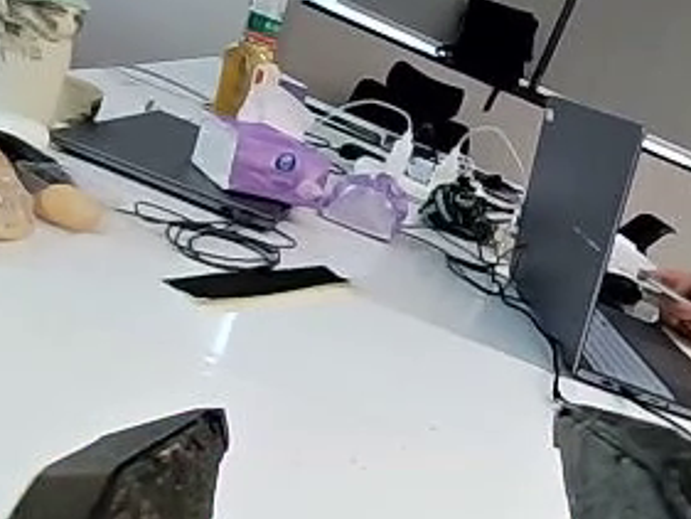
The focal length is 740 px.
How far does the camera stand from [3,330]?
0.423 m

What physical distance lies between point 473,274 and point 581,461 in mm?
867

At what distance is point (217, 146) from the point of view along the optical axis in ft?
2.704

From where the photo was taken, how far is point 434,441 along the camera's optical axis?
0.484 meters

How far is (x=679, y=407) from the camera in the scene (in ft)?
2.370

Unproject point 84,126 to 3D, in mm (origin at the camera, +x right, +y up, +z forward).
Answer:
(-281, 139, 853)

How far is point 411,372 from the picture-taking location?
1.906ft

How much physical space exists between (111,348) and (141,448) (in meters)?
0.389

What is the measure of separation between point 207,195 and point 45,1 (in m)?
0.219

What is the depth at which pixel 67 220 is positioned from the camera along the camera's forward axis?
1.950 feet

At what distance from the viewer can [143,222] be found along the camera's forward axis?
0.674 metres

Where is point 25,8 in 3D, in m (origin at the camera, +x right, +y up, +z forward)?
(-0.291, 0.223, 0.741)

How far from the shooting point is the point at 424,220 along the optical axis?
1.111 meters

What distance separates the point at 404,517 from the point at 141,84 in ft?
3.142

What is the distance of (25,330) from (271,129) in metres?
0.439

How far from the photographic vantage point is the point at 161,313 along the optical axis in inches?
20.42

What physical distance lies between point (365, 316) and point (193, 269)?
0.510 feet

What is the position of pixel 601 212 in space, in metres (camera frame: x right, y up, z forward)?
(0.244, 0.043, 0.720)
